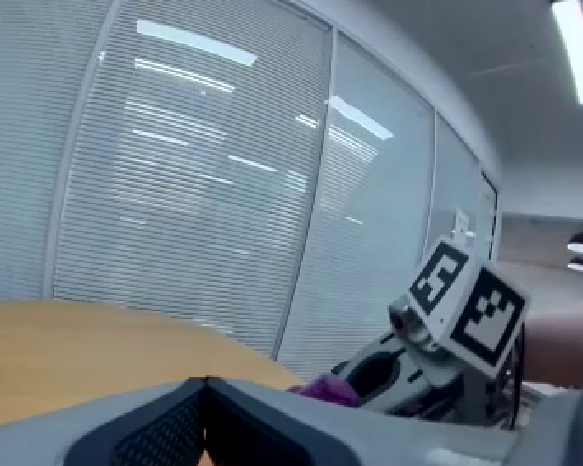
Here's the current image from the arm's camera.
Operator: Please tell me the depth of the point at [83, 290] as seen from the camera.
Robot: Approximately 28.6 in.
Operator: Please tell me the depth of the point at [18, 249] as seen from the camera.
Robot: Approximately 22.9 in.
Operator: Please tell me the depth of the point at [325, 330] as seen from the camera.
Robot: Approximately 56.9 in.
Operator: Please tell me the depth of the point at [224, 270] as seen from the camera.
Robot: Approximately 42.4 in.
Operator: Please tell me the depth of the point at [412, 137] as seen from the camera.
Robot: Approximately 73.9 in.
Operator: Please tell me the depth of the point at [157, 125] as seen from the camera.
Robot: Approximately 34.8 in.
